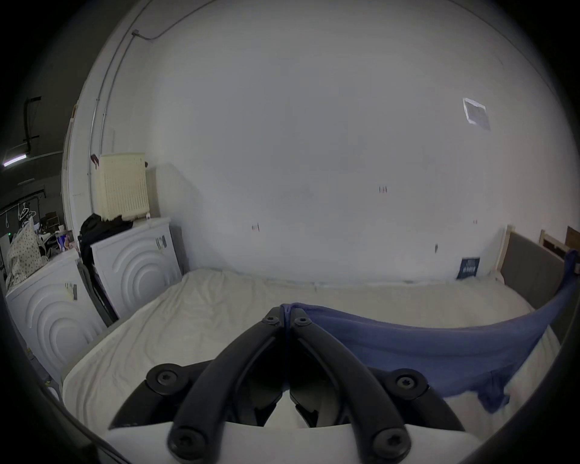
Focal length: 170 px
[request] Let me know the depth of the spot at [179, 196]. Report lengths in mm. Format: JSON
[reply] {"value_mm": 1035}
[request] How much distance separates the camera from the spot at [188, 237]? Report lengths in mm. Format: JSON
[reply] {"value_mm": 1111}
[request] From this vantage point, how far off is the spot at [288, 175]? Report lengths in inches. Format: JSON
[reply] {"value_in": 31.7}
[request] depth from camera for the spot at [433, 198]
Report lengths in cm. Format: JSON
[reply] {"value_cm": 64.1}
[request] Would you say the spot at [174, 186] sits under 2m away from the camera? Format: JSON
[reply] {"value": true}
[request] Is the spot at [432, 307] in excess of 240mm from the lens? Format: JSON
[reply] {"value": true}
